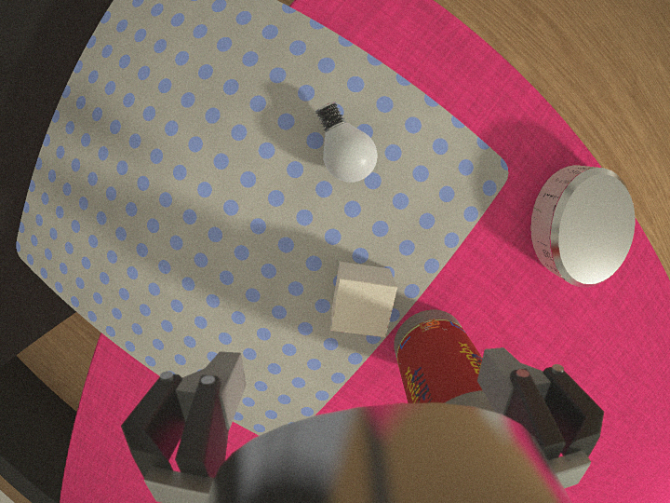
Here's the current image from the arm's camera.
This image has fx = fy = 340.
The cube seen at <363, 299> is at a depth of 19.7cm.
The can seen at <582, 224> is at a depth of 18.4cm.
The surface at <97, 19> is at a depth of 35.2cm.
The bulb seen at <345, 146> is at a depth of 17.8cm.
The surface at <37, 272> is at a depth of 23.5cm.
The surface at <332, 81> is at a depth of 19.6cm.
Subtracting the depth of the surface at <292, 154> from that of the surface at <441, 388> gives -5.1cm.
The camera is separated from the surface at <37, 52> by 29.1cm.
